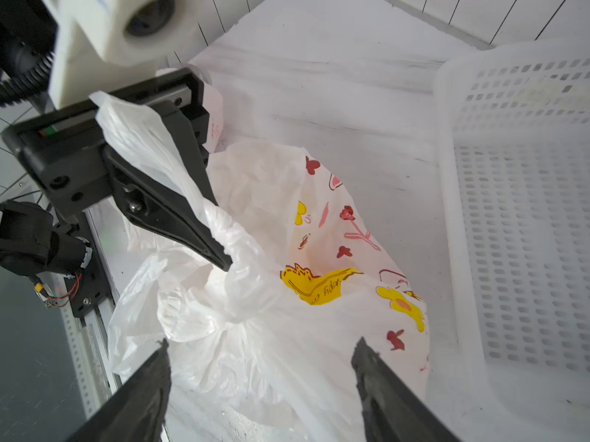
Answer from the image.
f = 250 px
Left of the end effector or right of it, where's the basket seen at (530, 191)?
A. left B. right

B

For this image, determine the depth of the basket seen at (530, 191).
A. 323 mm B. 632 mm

A

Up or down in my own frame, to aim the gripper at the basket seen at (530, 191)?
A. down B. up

A

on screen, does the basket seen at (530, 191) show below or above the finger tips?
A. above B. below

A

